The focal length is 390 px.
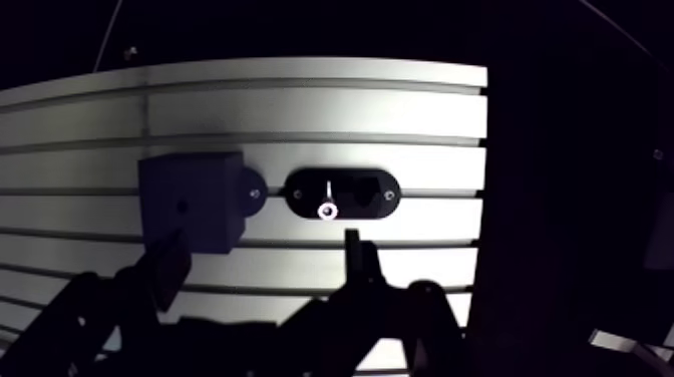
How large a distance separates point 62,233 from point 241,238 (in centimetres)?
22.2

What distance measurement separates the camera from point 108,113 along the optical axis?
1.093 ft

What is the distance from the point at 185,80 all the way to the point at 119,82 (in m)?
0.07

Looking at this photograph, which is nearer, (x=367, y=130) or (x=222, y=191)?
(x=222, y=191)

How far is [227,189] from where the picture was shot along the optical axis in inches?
11.15

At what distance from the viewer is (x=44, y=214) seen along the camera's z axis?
0.35 meters

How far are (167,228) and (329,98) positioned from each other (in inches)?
7.01

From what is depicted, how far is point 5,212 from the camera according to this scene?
1.144ft

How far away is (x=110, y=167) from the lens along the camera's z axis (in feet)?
1.13

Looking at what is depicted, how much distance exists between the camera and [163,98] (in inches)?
13.10

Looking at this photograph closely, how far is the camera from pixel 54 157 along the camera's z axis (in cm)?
33.9

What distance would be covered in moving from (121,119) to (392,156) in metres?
0.27

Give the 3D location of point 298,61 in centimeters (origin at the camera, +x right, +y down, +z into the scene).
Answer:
(-3.1, -12.4, 33.2)

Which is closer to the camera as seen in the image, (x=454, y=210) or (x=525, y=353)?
(x=454, y=210)

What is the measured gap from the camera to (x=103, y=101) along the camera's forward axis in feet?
1.08

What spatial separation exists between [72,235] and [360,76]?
1.160 ft

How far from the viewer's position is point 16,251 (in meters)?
0.36

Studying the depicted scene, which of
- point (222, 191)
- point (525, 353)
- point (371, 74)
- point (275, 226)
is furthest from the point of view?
point (525, 353)

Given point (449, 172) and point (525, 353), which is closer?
point (449, 172)

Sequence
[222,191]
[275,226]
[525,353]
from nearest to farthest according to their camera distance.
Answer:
[222,191], [275,226], [525,353]

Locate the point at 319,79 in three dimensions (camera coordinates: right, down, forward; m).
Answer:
(-0.012, -0.109, 0.340)

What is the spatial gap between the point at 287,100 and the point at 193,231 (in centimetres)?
14.2

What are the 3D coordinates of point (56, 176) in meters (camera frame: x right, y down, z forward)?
(-0.304, -0.024, 0.343)
